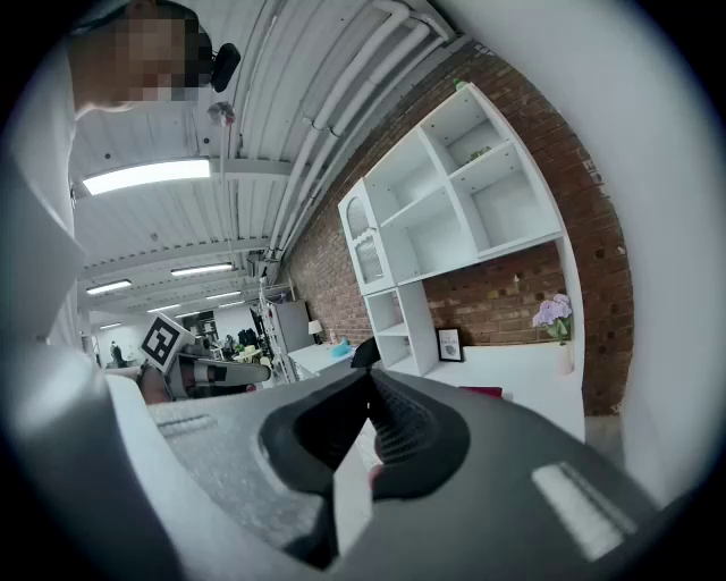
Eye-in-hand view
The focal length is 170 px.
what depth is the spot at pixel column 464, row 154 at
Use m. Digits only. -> 0.67
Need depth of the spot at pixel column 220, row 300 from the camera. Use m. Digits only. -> 3.94
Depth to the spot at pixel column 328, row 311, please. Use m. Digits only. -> 2.30
